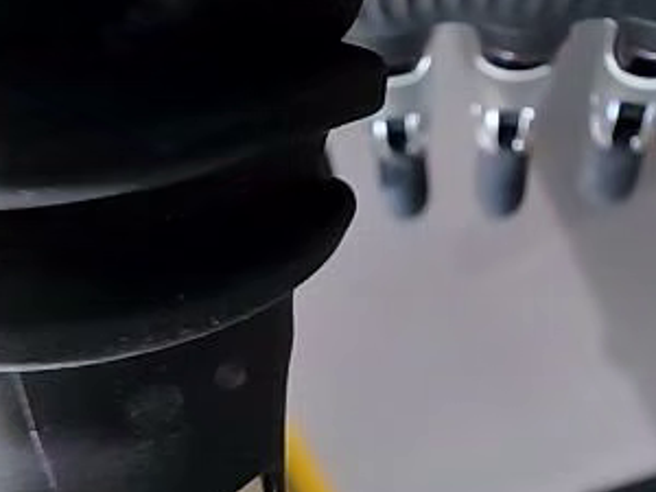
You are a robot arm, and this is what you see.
What's the z-distance of pixel x=154, y=379 from the camera, in cm?
6.9 centimetres

What's the camera depth reading for pixel x=436, y=20, in cm?
9.5 centimetres

For this image, is pixel x=90, y=388 less than 10 centimetres away from the camera?
yes

how far pixel x=90, y=388 from pixel x=274, y=440
(Unit: cm)
2.5 centimetres

